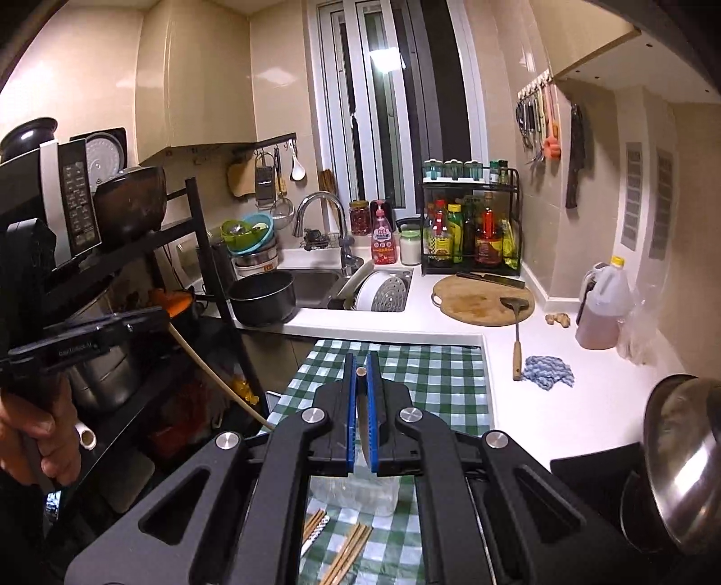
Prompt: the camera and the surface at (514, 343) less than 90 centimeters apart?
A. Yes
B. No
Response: A.

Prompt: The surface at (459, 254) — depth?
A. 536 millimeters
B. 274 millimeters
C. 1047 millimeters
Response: C.

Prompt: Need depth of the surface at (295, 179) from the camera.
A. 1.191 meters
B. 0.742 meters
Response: A.

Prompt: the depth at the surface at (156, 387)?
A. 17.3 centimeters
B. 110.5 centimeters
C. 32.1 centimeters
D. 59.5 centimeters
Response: D.

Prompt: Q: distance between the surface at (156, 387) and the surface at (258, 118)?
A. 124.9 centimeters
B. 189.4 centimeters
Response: A.

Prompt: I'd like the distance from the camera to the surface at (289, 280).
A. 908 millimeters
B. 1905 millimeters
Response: A.

